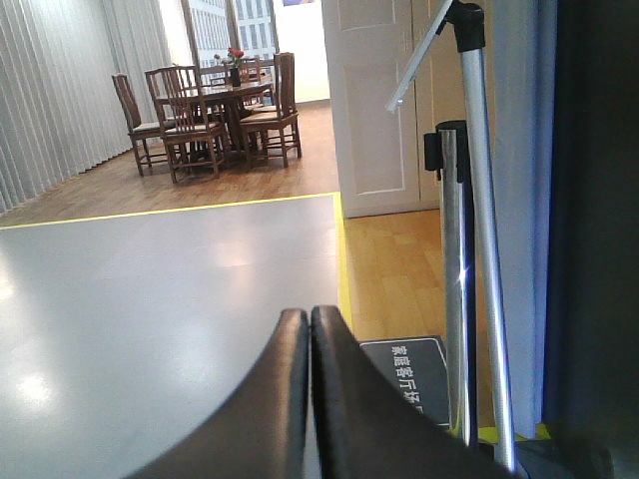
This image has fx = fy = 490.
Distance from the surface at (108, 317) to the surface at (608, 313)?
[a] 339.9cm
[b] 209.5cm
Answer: [b]
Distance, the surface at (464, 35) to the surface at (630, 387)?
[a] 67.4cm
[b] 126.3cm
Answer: [a]
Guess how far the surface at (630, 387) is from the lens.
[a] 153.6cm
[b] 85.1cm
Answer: [b]
